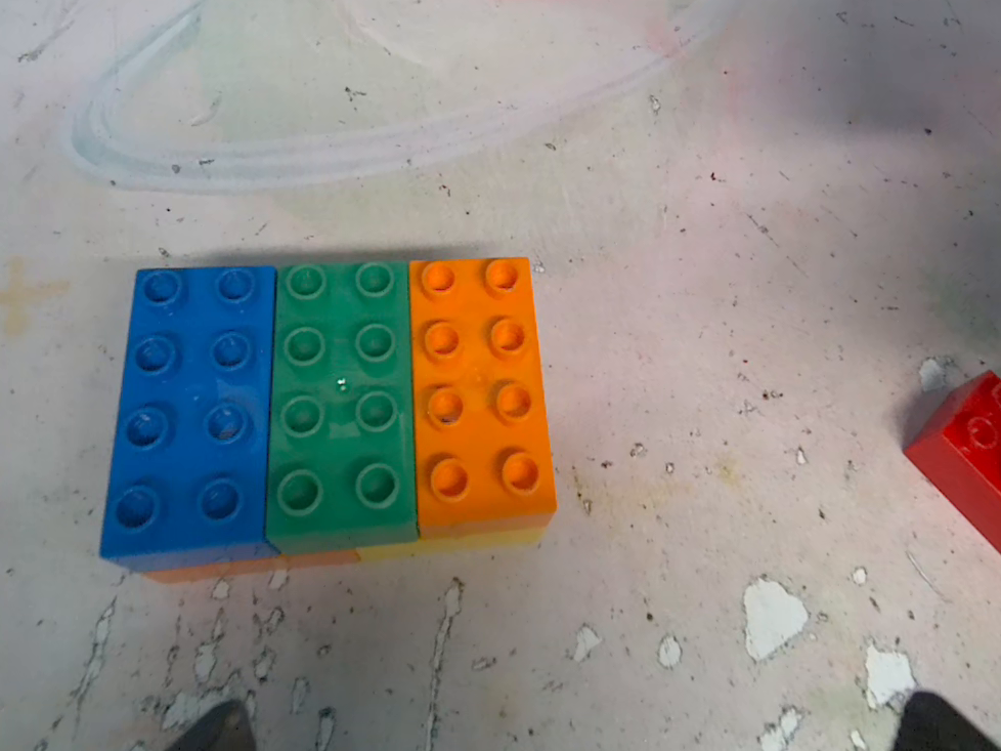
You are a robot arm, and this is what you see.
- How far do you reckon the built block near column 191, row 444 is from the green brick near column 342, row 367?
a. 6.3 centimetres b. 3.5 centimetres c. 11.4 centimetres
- b
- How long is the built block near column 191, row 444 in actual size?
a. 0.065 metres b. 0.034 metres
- a
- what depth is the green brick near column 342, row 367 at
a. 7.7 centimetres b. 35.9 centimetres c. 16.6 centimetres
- c
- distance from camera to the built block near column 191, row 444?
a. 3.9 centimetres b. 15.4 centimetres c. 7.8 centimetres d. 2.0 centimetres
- b
